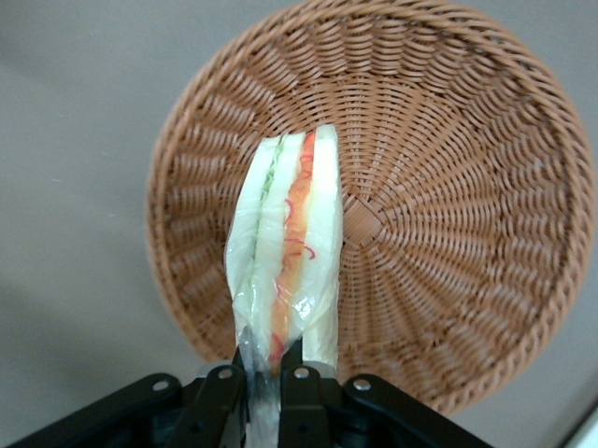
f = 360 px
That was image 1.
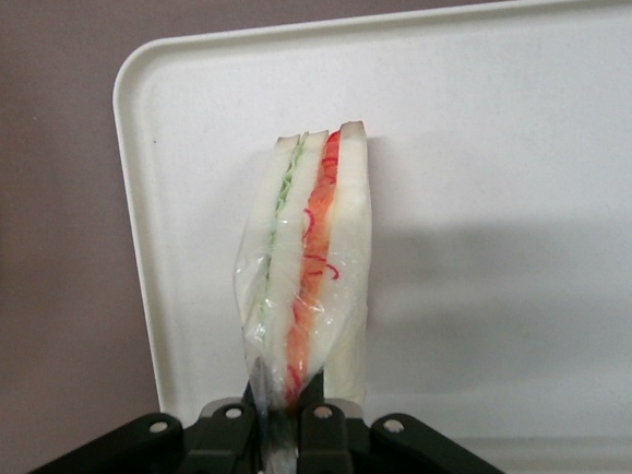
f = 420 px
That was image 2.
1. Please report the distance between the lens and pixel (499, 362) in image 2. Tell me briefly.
Close to 25.1 cm.
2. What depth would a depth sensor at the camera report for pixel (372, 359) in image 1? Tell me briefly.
I'd say 29.0 cm.
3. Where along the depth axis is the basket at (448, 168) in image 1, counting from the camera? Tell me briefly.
It's 26.4 cm away.
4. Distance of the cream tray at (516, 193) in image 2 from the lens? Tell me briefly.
The depth is 23.4 cm.
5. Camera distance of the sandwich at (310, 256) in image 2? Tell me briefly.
15.7 cm from the camera.
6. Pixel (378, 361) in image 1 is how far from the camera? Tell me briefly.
It's about 28.8 cm away.
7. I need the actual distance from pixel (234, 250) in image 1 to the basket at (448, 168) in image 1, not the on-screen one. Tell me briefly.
About 18.1 cm, straight-line.
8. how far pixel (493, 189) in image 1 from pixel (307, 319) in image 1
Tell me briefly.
I'd say 20.0 cm.
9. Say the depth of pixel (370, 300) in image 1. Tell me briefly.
Estimated at 28.7 cm.
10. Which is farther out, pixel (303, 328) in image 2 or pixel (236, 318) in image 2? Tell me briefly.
Pixel (236, 318) in image 2, by depth.
